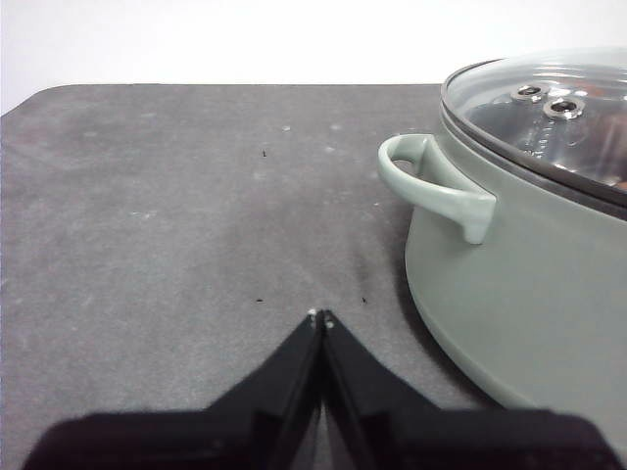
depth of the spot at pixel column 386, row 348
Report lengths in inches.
approximately 10.9 inches

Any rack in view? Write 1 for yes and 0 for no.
0

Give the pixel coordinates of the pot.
column 519, row 254

